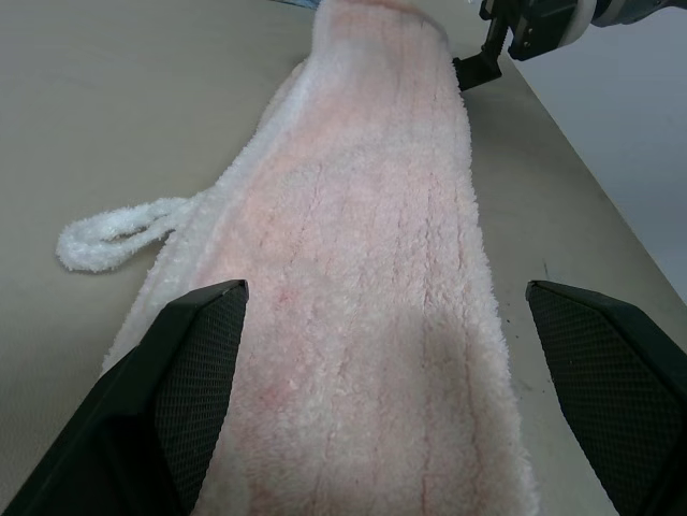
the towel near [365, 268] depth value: 0.144 meters
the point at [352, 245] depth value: 0.148 meters
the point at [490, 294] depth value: 0.146 meters
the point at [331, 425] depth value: 0.107 meters
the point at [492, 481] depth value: 0.104 meters
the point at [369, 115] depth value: 0.208 meters
